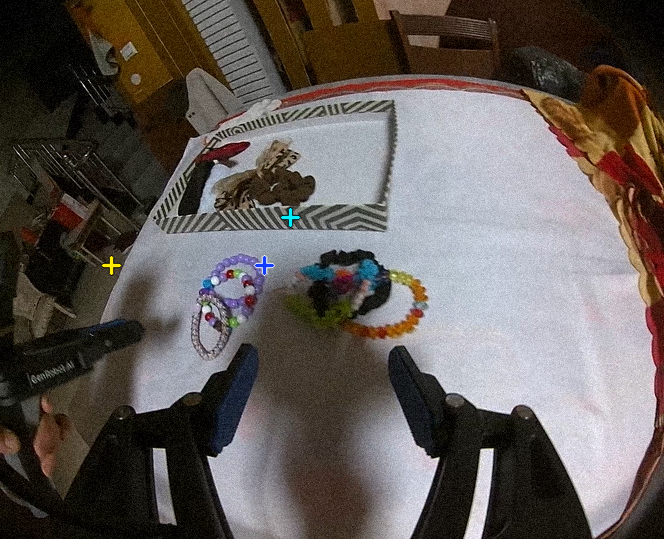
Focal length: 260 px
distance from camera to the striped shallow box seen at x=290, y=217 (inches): 9.4
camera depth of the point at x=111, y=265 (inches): 73.7
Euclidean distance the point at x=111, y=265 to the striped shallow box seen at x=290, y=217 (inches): 102.4
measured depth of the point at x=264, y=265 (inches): 9.8
